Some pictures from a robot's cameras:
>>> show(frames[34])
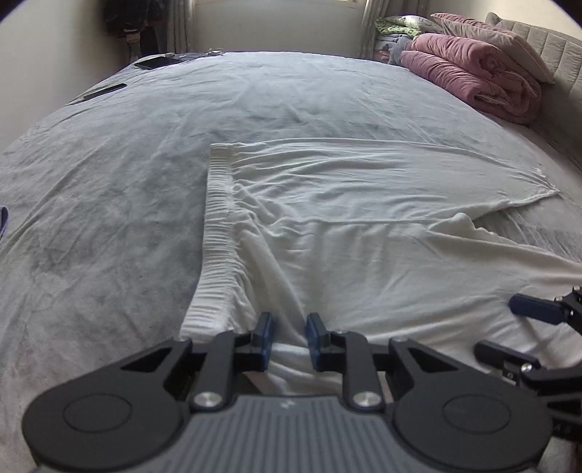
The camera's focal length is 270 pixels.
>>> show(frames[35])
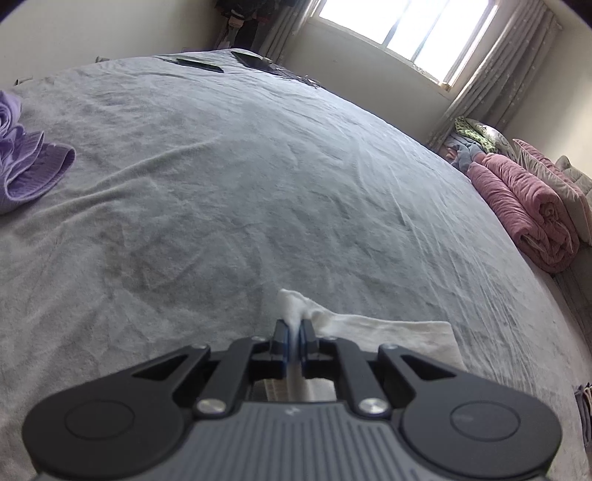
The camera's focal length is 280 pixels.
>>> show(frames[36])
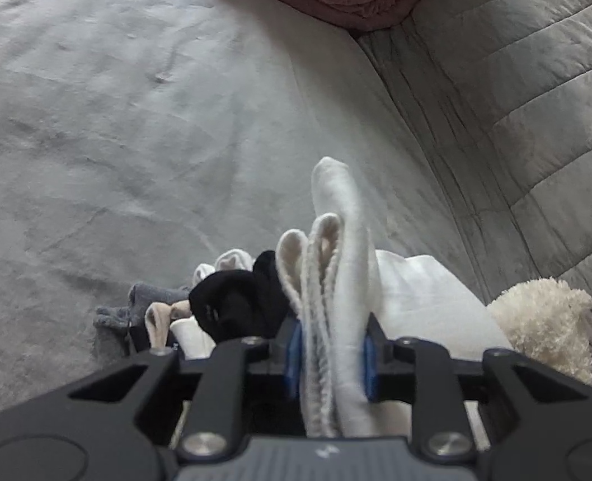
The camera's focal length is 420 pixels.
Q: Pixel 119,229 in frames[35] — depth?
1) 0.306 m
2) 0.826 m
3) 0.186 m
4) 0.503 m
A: 3
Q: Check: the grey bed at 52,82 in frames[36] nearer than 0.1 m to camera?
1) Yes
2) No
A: 2
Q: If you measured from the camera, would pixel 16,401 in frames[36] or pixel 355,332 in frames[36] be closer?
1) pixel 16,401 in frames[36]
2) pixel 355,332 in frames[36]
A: 2
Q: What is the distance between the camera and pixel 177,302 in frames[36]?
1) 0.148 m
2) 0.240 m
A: 2
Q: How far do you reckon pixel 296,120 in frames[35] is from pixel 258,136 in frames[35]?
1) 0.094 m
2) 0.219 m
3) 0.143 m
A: 2
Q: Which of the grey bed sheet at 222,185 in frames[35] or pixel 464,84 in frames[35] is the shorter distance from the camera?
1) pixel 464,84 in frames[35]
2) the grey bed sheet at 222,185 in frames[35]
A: 2
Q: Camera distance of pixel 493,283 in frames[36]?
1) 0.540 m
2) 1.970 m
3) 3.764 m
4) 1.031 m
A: 1
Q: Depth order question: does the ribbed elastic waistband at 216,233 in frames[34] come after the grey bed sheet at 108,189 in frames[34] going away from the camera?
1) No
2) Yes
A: 1
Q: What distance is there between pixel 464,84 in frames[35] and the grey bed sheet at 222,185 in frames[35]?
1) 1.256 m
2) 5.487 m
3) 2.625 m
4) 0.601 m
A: 3
